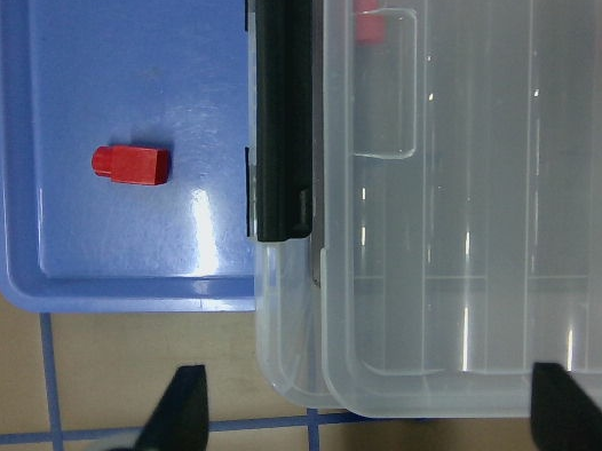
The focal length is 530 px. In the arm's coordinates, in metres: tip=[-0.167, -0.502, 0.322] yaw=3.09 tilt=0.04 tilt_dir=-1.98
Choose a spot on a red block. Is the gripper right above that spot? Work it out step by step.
Red block: at (126, 164)
Where the gripper would land: (339, 219)
Error right in the picture ≈ -0.182 m
Error up in the picture ≈ 0.053 m
Picture right, in the arm's axes = (cos(yaw), sin(yaw)) = (cos(3.09), sin(3.09)) = (-0.999, 0.052)
Picture up, in the arm's axes = (-sin(yaw), cos(yaw)) = (-0.052, -0.999)
Move = error right × picture right + error up × picture up = -0.182 × (-0.999, 0.052) + 0.053 × (-0.052, -0.999) = (0.179, -0.062) m
Goal = tip + move = (-0.167, -0.502) + (0.179, -0.062) = (0.012, -0.564) m
Distance to move = √(0.179² + (-0.062)²) = 0.189 m
Lined up (within 0.02 m)? 0.189 ≥ 0.02, so no
